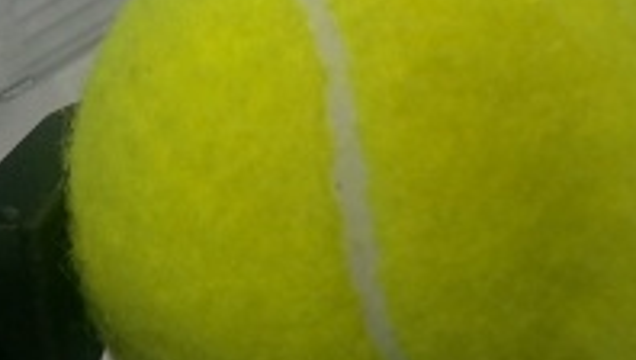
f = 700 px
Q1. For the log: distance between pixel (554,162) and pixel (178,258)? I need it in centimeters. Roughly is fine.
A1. Around 3 cm, point to point.

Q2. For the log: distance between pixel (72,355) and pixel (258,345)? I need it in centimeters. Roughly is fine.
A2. Around 3 cm, point to point.

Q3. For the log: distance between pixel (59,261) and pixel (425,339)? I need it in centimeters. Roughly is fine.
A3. Around 4 cm, point to point.

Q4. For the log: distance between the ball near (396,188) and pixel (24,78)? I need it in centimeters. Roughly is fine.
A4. Around 20 cm, point to point.

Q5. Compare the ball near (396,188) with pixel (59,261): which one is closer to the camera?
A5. I'd say the ball near (396,188).

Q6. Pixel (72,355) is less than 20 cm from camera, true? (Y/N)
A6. Y

